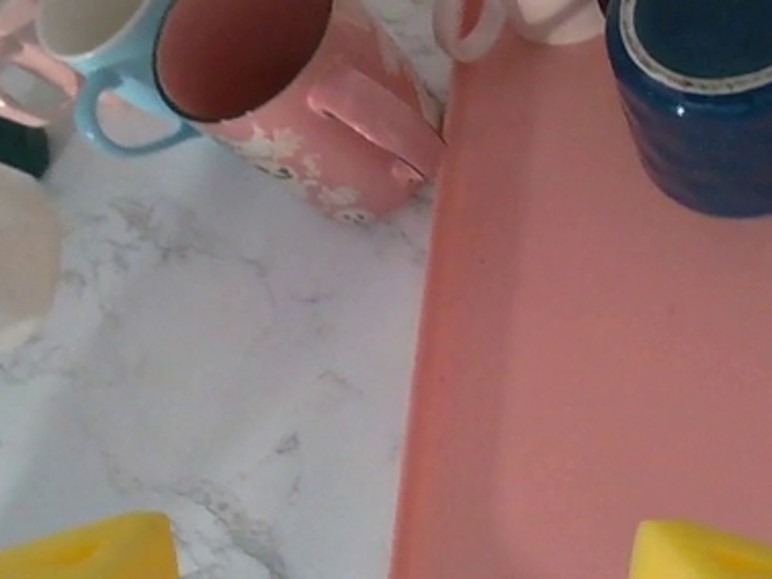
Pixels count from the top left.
Input: From the camera, which is not to the right of the other, the pink mug @ x=273, y=60 or the blue mug @ x=738, y=23?
(A) the pink mug
(B) the blue mug
Output: A
Input: If the gripper shifted slightly left, as seen from its camera, would its distance to the blue mug @ x=738, y=23 become larger or smaller?
(A) smaller
(B) larger
Output: B
